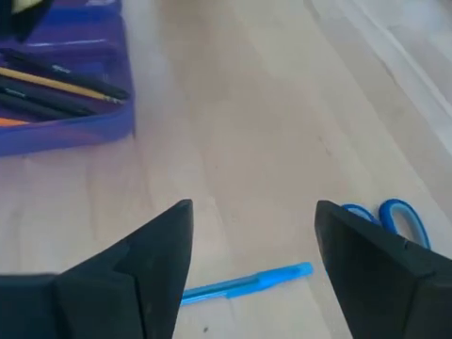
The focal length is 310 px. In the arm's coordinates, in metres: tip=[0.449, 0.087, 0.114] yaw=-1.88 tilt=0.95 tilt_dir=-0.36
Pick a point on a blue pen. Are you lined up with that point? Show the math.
Blue pen: pixel (247, 283)
Going straight down, the gripper lands at: (229, 292)
Offset right in the image ≈ 0.013 m
Offset up in the image ≈ 0.006 m
Image right, in the arm's axes = (cos(yaw), sin(yaw)) = (cos(-1.88), sin(-1.88)) = (-0.304, -0.953)
Image up, in the arm's axes = (-sin(yaw), cos(yaw)) = (0.953, -0.304)
Move = offset right · image right + offset up · image up = 0.013 · (-0.304, -0.953) + 0.006 · (0.953, -0.304) = (0.002, -0.014) m
Goal = tip + move = (0.449, 0.087) + (0.002, -0.014) = (0.451, 0.073) m
Length of the move = √(0.002² + (-0.014)²) = 0.014 m
Lined up (within 0.02 m)? 0.014 < 0.02, so yes
